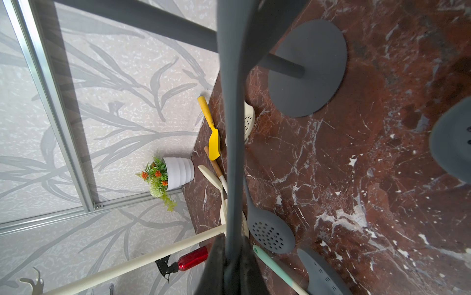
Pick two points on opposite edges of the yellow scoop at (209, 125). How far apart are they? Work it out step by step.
True span ≈ 19.1 cm
Endpoints: (204, 97), (216, 158)
Span in pixels = √((216 - 204)² + (158 - 97)²) = 62 px
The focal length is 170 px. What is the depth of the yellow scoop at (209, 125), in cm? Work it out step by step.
Depth = focal length · true span / span in pixels = 170 · 19.1 / 62 = 52.4 cm
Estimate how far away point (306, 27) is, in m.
0.266
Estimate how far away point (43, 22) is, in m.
0.306
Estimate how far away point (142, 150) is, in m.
0.634
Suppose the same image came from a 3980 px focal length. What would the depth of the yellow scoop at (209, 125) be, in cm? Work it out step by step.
Depth = focal length · true span / span in pixels = 3980 · 19.1 / 62 = 1226.1 cm
